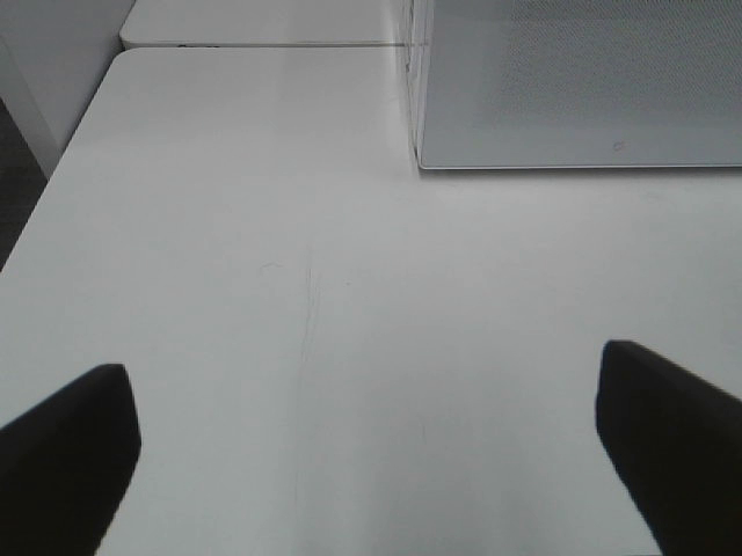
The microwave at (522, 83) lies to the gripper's right.
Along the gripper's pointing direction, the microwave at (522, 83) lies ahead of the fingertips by 15 in.
